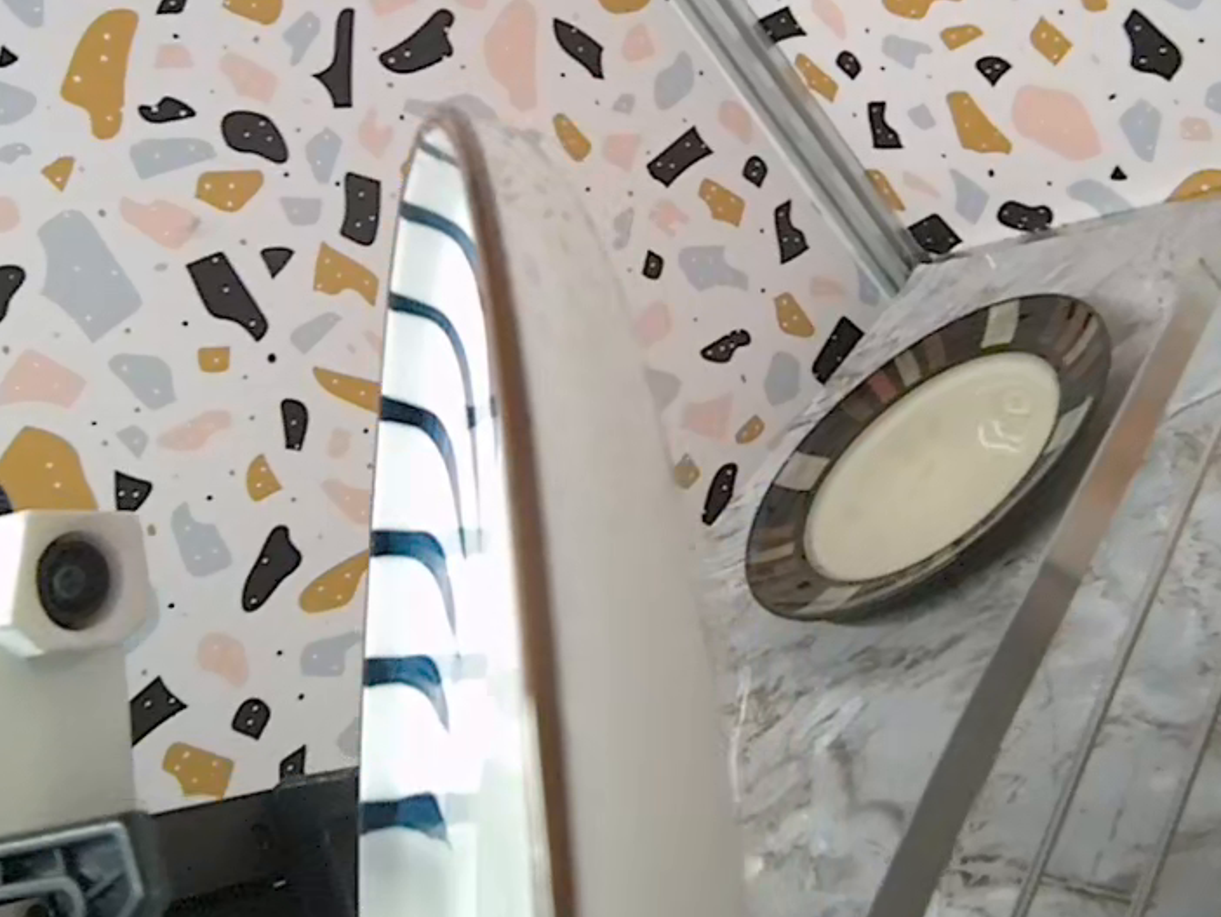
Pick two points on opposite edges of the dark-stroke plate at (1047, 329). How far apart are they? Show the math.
Real size ≈ 21.9 cm
Edges: (772, 610), (1094, 310)
Size in the image = √((1094 - 772)² + (610 - 310)²) = 440 px
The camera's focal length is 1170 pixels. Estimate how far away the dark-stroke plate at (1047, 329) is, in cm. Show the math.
Depth = focal length × real size / size in the image = 1170 × 21.9 / 440 = 58.2 cm
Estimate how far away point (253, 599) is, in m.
0.724
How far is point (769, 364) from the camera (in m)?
0.899
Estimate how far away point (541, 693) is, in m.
0.072
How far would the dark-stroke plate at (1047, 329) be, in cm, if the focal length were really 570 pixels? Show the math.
Depth = focal length × real size / size in the image = 570 × 21.9 / 440 = 28.4 cm
